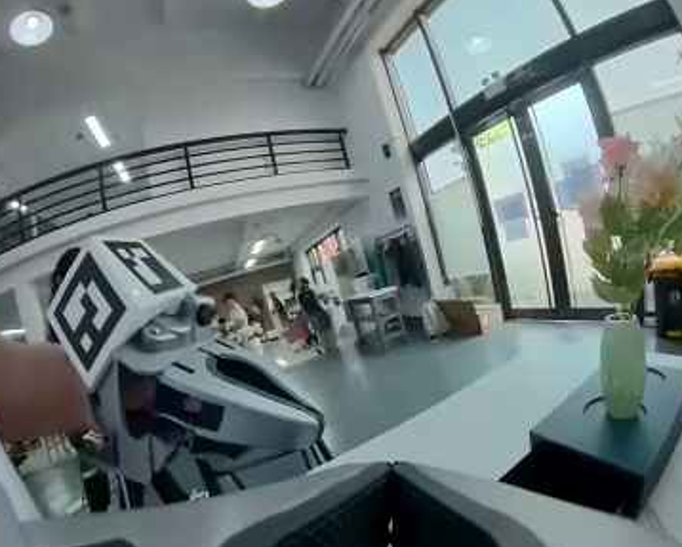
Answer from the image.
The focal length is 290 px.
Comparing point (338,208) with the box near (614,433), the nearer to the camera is the box near (614,433).
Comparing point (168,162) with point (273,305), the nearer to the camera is point (168,162).
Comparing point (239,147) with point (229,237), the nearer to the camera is point (239,147).
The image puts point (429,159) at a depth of 4.0m.
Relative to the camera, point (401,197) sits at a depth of 4.3m.
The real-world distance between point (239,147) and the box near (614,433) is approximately 5.2m.
